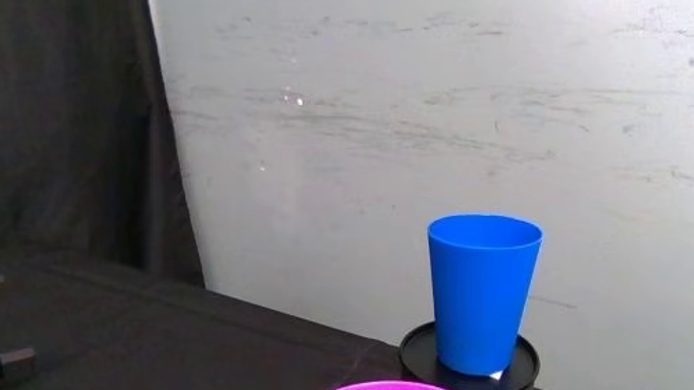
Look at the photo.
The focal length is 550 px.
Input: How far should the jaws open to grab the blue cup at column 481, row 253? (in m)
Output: approx. 0.052 m
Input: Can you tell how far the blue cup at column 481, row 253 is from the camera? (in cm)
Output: approx. 27.9 cm
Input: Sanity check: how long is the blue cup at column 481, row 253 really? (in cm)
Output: approx. 9.7 cm
